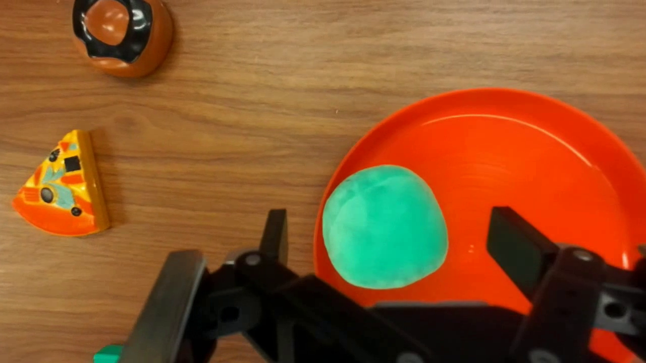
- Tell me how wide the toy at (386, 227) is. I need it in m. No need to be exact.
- Approximately 0.07 m
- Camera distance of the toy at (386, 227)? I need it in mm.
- Approximately 192 mm
